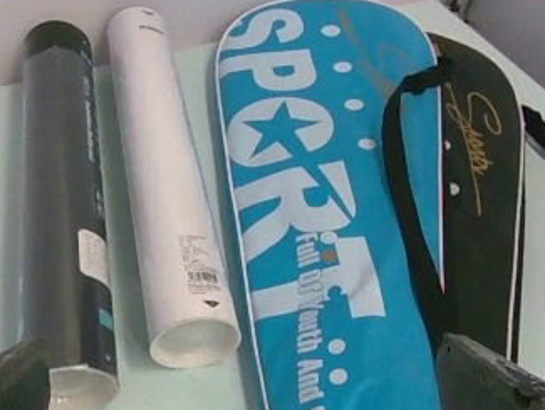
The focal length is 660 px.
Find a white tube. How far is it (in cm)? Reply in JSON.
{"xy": [192, 325], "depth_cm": 45.3}
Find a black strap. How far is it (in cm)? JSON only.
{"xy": [435, 308], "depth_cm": 46.8}
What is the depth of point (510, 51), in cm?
88.9
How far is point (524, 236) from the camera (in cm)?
60.3
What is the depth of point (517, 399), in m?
0.109
